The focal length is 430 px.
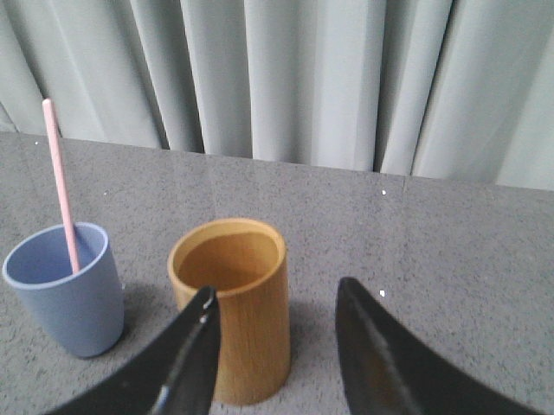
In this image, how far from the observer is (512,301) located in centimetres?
41.1

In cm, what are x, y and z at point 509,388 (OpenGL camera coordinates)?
(18.5, -15.1, -33.9)

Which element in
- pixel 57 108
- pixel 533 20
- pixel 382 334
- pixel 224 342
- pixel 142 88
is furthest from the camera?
pixel 57 108

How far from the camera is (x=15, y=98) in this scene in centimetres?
73.5

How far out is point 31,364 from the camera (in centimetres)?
37.8

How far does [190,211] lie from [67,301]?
0.251 meters

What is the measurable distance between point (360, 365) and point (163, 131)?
0.681 meters

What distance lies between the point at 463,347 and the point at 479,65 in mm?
323

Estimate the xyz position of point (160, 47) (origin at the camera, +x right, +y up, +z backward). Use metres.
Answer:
(-0.165, 0.218, -0.620)

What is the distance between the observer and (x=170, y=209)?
56.6 cm

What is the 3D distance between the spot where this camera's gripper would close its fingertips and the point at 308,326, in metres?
0.295

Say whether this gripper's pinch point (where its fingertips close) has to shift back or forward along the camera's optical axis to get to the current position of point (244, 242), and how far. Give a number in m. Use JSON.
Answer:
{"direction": "forward", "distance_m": 0.213}

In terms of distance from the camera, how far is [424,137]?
1.879 feet

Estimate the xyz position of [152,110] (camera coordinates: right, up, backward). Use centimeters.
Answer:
(-19.9, 14.3, -70.1)

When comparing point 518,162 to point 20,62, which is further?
point 20,62

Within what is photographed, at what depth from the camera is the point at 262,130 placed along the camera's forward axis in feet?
2.105

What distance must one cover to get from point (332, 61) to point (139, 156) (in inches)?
13.39

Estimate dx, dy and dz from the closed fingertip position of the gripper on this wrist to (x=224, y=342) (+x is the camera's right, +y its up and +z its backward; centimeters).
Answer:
(-3.6, -6.5, -17.0)

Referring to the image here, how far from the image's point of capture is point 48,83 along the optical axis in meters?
0.723

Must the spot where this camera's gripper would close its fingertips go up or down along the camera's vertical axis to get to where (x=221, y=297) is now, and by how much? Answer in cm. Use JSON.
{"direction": "down", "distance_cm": 2.9}

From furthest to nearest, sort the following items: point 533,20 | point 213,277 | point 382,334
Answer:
point 533,20 > point 213,277 > point 382,334

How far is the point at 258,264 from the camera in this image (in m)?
0.338

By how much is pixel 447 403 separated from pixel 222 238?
274mm

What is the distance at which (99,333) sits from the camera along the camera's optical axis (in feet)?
1.190

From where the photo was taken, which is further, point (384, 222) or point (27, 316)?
point (384, 222)

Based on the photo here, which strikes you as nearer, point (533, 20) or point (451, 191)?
point (533, 20)

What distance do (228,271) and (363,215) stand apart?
24.2 cm
